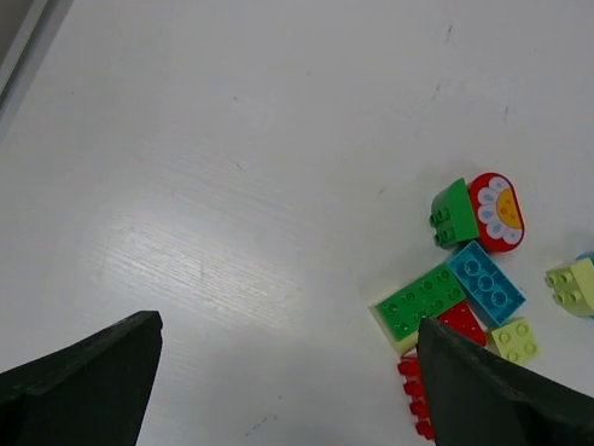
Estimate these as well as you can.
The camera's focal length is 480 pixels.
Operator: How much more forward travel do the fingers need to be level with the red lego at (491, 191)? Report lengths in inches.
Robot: 7.9in.
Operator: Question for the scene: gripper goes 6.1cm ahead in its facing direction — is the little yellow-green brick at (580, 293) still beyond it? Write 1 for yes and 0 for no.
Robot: 1
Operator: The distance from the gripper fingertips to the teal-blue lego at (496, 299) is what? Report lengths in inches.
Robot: My estimate: 10.9in.
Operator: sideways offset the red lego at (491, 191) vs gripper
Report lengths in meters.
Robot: I'd say 0.149m right.
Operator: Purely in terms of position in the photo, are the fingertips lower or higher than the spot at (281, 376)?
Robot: The fingertips are higher in the photo.
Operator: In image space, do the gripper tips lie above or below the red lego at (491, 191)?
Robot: In the image, the gripper tips are below the red lego at (491, 191).
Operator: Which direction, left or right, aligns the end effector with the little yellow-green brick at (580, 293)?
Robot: Right, I think.
